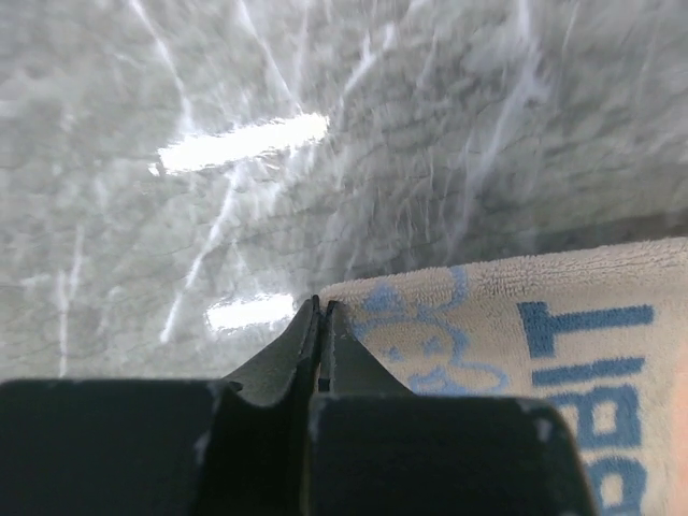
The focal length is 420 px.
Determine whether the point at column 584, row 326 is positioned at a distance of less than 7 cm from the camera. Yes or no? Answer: no
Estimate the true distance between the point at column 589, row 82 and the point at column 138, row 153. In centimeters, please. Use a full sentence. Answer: In the real scene, the point at column 589, row 82 and the point at column 138, row 153 are separated by 16.5 cm, point to point.
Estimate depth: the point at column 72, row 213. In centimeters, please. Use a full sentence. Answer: The point at column 72, row 213 is at a depth of 16.6 cm.
